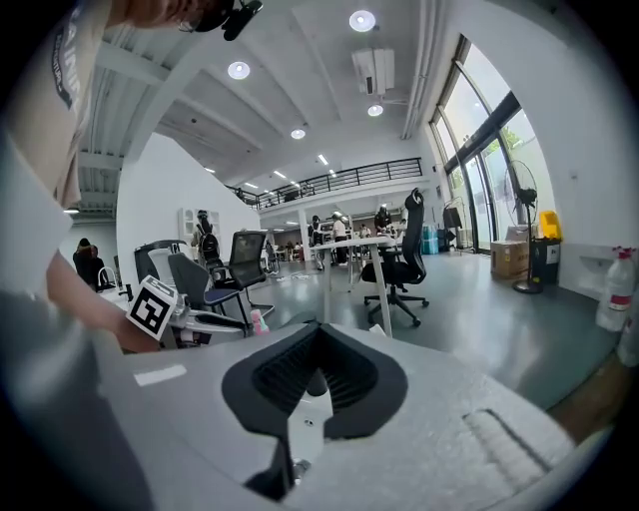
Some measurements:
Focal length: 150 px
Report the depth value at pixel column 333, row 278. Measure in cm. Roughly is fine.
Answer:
It's about 298 cm away.
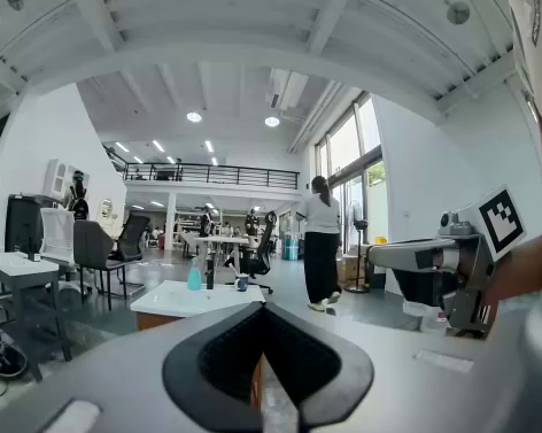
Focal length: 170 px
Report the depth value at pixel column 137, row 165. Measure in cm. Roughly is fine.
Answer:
It's about 625 cm away.
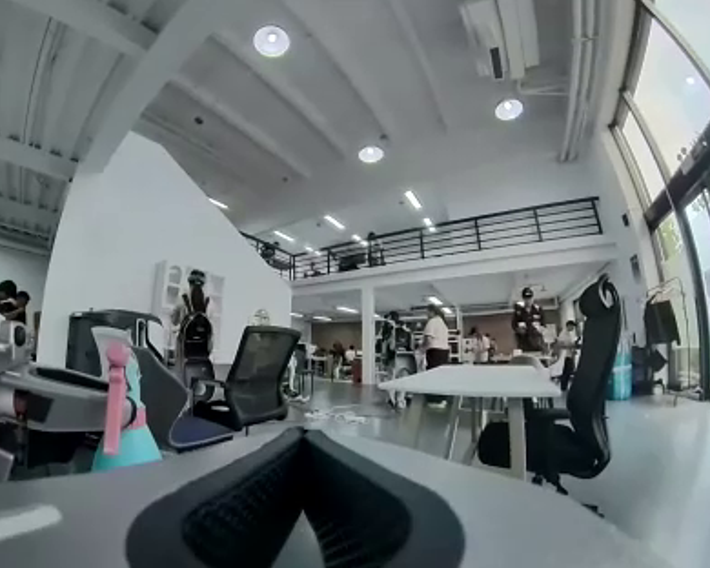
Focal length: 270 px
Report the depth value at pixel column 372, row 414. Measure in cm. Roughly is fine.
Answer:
It's about 337 cm away.
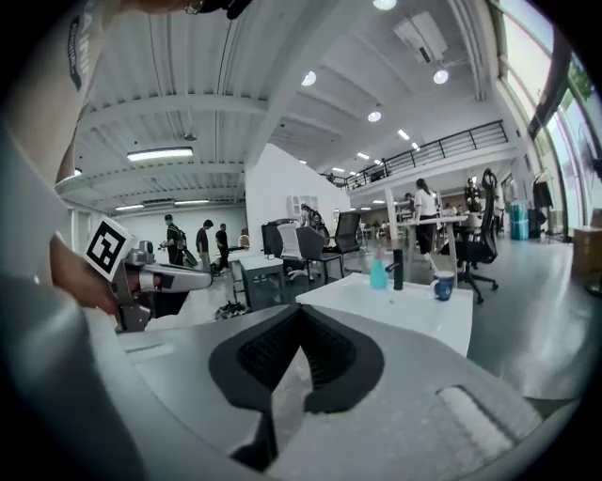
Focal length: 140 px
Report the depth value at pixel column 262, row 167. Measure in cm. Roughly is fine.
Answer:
It's about 354 cm away.
